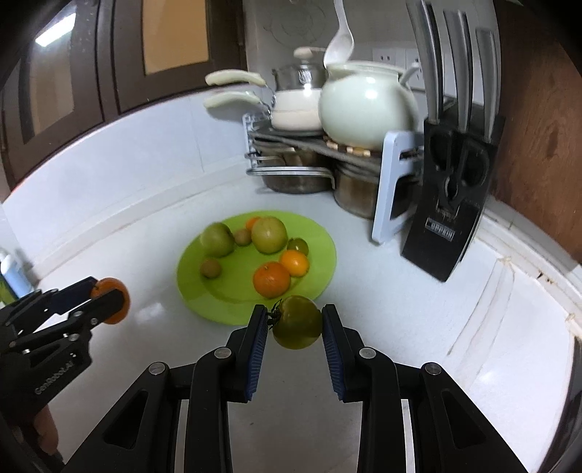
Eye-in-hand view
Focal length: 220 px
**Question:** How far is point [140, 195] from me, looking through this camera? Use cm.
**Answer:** ~43.3 centimetres

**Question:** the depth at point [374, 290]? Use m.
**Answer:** ~0.263 metres

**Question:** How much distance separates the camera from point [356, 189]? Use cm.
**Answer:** ~35.5 centimetres

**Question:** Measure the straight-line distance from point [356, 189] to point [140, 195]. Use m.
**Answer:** ~0.478 metres

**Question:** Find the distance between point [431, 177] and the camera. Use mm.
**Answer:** ~222 millimetres

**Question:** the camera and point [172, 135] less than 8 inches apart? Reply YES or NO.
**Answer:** NO

